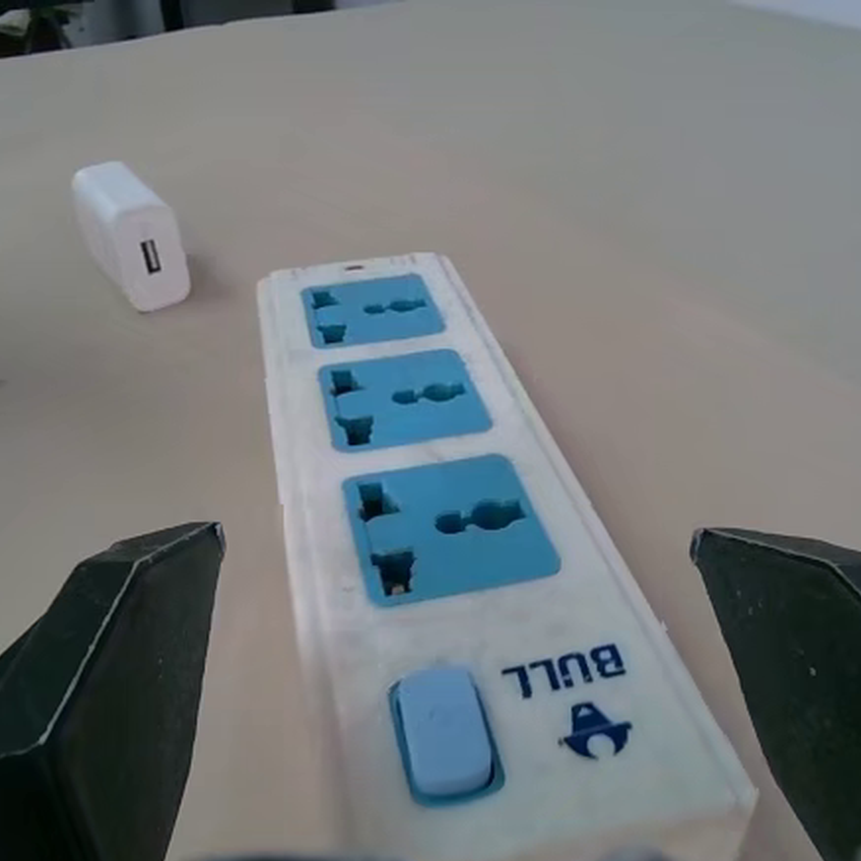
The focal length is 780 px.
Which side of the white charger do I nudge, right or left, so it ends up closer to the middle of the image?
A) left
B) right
A

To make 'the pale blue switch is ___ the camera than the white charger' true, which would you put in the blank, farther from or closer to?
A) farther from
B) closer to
B

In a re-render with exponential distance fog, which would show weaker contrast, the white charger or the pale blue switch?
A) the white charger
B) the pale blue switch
A

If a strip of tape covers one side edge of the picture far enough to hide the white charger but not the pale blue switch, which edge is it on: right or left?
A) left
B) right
A

